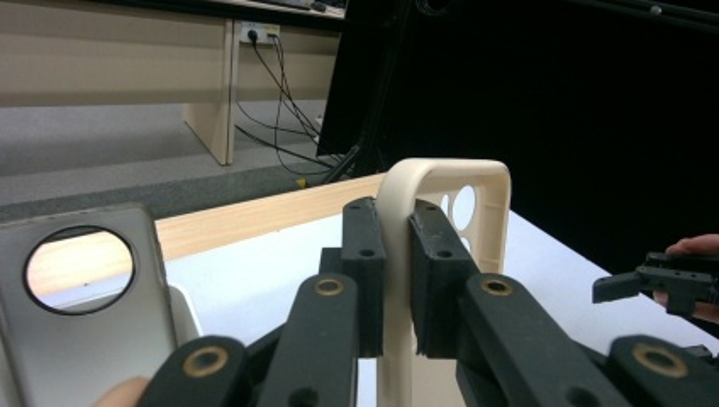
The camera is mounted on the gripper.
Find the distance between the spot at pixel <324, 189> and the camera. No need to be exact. It's 61 cm away.
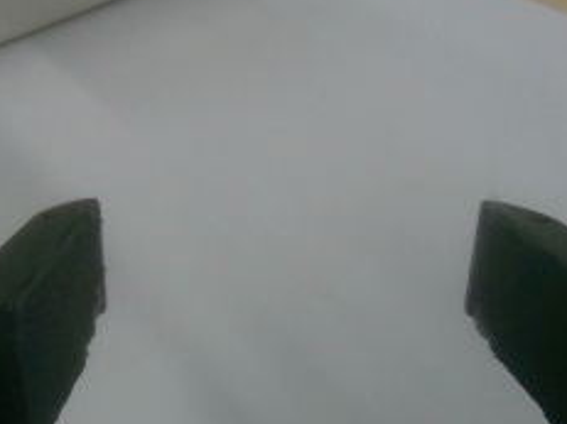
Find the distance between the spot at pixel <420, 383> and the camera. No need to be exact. It's 19 cm away.
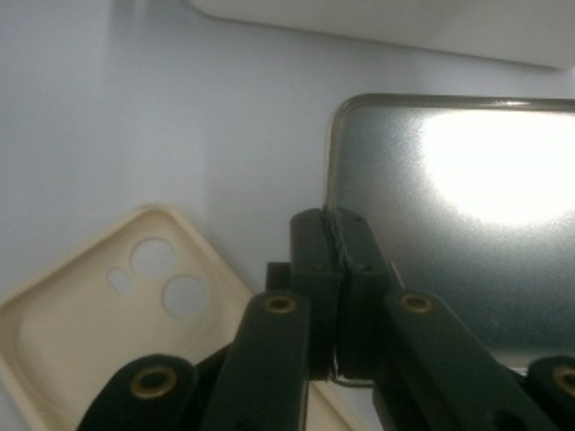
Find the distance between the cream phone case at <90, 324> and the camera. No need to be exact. It's 15 cm away.
